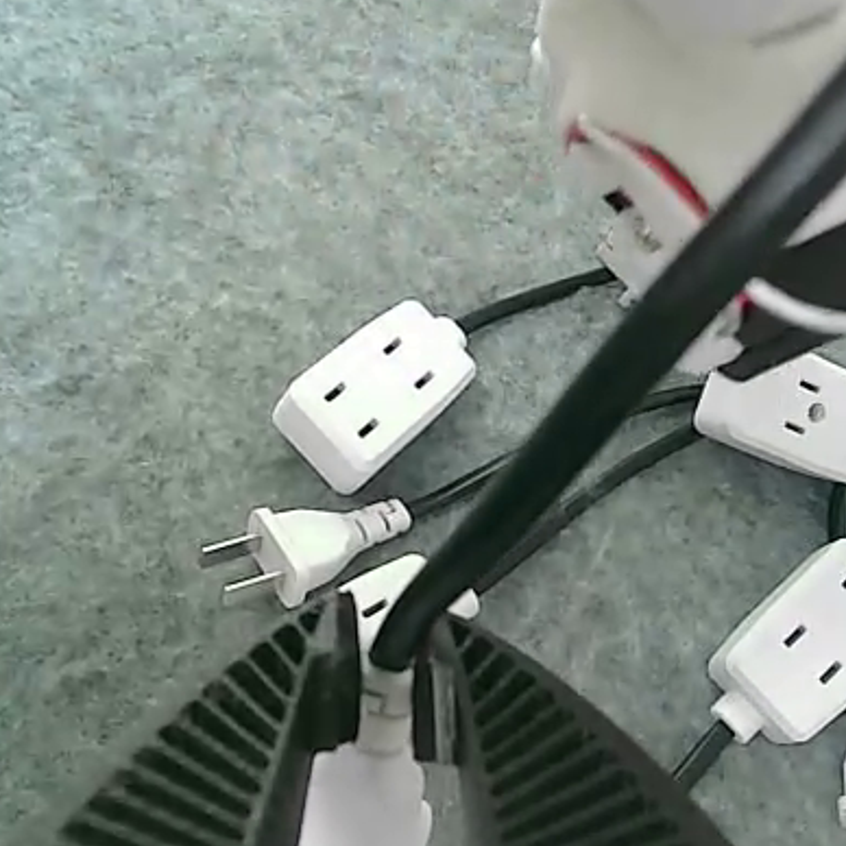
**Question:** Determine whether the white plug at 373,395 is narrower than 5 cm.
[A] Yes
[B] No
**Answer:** A

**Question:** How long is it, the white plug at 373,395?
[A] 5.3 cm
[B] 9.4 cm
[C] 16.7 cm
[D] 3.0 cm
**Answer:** A

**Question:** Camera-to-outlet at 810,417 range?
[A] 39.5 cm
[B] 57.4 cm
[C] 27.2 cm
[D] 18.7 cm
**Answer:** C

